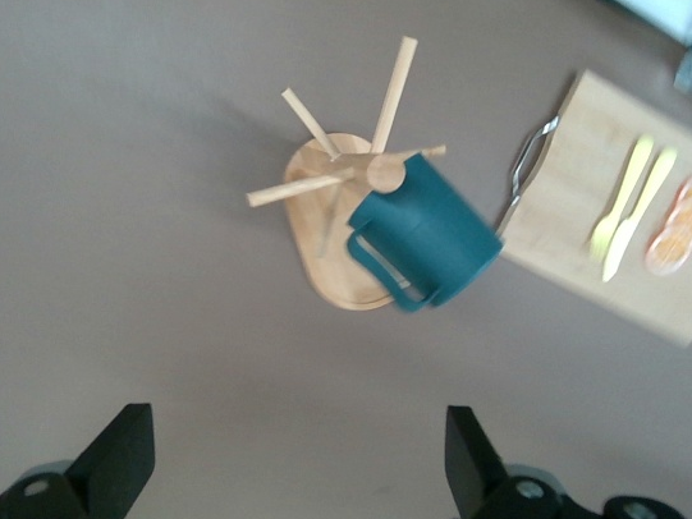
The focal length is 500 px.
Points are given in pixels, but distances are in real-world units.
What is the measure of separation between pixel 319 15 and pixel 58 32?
0.927 ft

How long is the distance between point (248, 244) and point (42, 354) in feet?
0.908

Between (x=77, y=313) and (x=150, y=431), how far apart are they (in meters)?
0.492

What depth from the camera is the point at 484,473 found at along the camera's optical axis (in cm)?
11.7

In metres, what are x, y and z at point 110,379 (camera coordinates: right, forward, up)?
(-0.286, 0.594, -0.145)

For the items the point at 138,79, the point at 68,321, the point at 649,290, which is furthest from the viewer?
the point at 649,290

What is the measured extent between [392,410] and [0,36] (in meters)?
0.630

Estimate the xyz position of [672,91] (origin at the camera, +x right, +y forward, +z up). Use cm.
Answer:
(41.4, 63.2, 21.4)

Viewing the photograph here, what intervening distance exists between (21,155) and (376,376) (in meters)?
0.494

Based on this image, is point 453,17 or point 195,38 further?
point 453,17

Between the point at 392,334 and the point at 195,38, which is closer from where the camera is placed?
the point at 195,38

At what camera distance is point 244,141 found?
0.564 m

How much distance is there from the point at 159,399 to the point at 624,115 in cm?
67.2

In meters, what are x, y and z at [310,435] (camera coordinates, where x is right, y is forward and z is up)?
(-0.047, 0.650, -0.229)

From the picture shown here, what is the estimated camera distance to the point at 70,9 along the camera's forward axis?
0.509m

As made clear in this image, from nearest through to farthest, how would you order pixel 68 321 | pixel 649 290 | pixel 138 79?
pixel 138 79 → pixel 68 321 → pixel 649 290

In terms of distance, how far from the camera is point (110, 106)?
1.753 feet

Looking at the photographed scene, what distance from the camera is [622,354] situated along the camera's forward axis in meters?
0.700

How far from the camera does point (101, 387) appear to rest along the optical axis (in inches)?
23.39

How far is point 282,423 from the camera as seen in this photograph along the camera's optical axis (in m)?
0.641

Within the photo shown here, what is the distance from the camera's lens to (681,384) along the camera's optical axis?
0.726 m

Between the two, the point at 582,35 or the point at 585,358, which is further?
the point at 585,358

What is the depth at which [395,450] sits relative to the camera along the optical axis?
0.674 m
